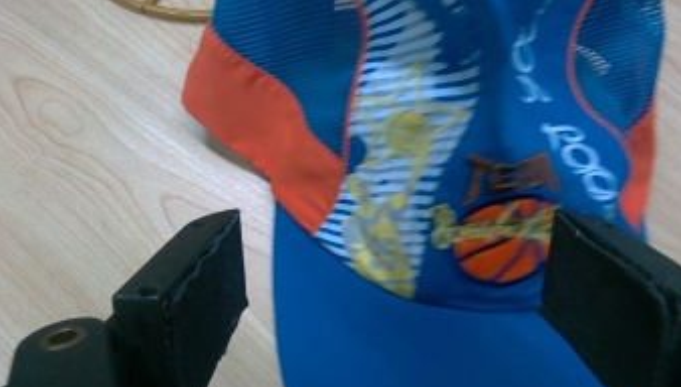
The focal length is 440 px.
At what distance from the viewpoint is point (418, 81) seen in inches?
5.73

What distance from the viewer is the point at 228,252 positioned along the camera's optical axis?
0.289 feet

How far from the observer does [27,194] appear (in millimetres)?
191

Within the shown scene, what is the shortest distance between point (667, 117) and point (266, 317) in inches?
8.40

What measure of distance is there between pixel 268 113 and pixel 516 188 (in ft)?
0.32

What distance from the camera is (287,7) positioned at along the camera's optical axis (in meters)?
0.16

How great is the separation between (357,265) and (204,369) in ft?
0.33

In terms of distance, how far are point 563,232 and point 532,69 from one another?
0.246ft

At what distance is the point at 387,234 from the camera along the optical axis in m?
0.16

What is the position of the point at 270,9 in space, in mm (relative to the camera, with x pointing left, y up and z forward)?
(25, 66, 159)

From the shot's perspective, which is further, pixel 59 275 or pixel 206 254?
pixel 59 275

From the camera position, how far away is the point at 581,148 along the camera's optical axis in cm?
14.1

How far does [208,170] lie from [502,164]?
12.4 centimetres

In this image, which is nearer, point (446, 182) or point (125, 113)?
point (446, 182)

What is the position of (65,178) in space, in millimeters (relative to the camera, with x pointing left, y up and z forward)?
(119, 6, 194)

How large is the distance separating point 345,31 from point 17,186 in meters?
0.15

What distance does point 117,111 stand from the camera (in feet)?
0.68

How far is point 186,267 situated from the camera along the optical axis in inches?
2.84

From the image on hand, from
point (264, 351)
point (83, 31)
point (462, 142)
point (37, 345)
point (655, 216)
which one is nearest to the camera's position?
point (37, 345)

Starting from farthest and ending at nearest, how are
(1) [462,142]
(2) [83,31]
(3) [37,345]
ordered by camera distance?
(2) [83,31], (1) [462,142], (3) [37,345]

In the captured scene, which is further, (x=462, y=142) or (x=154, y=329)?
(x=462, y=142)

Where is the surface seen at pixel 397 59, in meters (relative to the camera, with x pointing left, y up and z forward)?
(-0.019, 0.044, 0.146)

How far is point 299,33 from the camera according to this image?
0.16 metres
